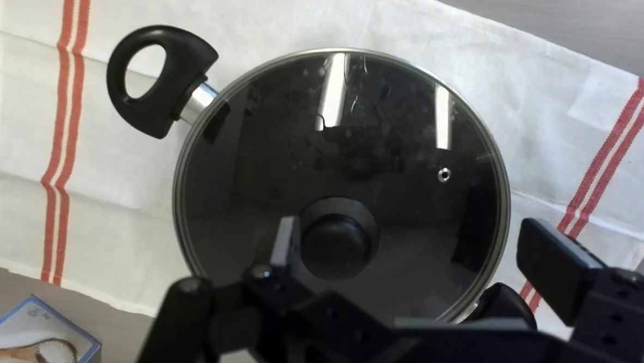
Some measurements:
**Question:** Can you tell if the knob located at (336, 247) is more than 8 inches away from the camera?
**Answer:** yes

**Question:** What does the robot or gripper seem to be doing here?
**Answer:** Handling a pot or its lid

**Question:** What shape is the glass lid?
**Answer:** The glass lid is round.

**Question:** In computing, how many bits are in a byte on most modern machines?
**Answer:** Eight bits

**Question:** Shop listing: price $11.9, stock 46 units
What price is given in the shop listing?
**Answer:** $11.9

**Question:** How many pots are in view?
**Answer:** There is one pot.

